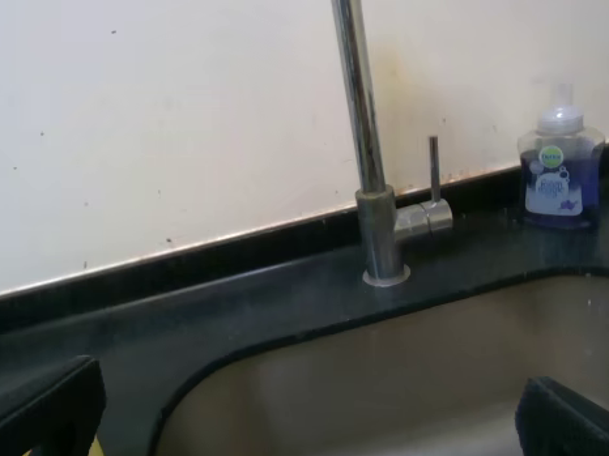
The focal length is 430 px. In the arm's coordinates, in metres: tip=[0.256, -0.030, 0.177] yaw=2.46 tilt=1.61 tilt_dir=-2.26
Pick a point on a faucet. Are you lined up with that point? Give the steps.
Faucet: at (365, 171)
Going straight down, the gripper lands: below the image
Gap right in the image ≈ 0.032 m
Gap up in the image ≈ 0.326 m
Image right, in the arm's axes = (cos(yaw), sin(yaw)) = (cos(2.46), sin(2.46)) = (-0.777, 0.630)
Image up, in the arm's axes = (-sin(yaw), cos(yaw)) = (-0.630, -0.777)
Move = gap right × image right + gap up × image up = 0.032 × (-0.777, 0.630) + 0.326 × (-0.630, -0.777) = (-0.230, -0.233) m
New position = tip + move = (0.256, -0.030) + (-0.230, -0.233) = (0.026, -0.263) m
Distance to move = √((-0.230)² + (-0.233)²) = 0.327 m
Lined up (within 0.02 m)? 0.327 ≥ 0.02, so no
